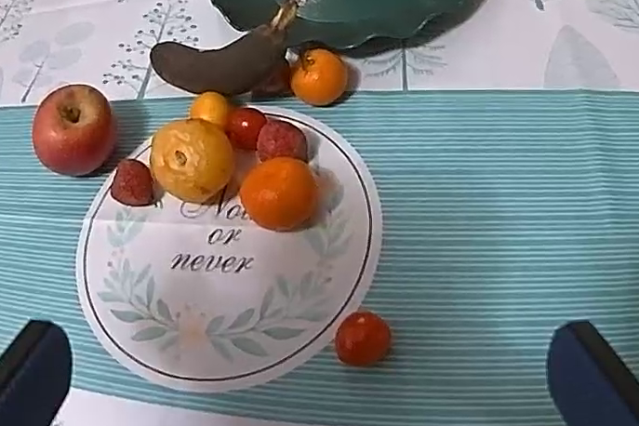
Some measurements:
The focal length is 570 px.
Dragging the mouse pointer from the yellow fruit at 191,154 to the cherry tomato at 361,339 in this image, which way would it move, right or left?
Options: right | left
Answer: right
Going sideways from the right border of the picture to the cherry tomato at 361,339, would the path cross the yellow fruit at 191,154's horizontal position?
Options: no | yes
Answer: no
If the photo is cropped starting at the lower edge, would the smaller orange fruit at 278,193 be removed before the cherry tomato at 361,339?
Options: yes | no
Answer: no
